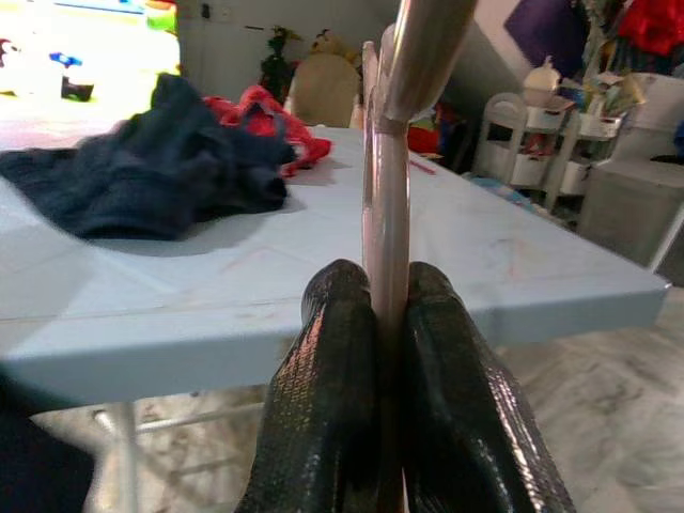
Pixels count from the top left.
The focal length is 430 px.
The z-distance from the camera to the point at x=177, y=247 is 360 millimetres.
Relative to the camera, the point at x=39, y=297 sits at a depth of 276 millimetres.
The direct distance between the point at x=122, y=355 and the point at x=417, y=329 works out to 225 millimetres.
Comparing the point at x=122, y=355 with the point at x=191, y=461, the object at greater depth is the point at x=191, y=461.
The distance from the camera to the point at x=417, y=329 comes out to 70 millimetres.
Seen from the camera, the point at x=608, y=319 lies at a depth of 394 millimetres.
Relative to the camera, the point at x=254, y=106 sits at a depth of 621 millimetres.
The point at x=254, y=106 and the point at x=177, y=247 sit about 332 millimetres from each other.
